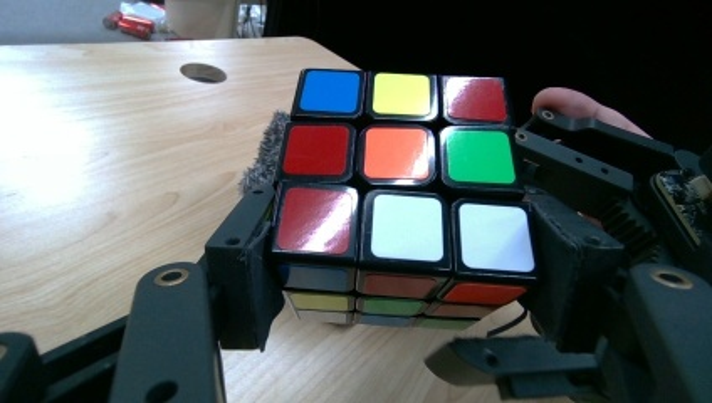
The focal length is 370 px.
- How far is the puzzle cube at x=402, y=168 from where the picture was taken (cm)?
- 9.0 cm from the camera.
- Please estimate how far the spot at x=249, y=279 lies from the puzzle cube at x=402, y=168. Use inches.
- roughly 1.7 in
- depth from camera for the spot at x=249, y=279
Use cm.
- Approximately 7.3 cm.
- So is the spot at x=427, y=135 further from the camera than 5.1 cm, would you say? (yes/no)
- Yes
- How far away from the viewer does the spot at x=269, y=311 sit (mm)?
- 86 mm.
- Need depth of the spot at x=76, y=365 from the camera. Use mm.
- It's about 62 mm away.
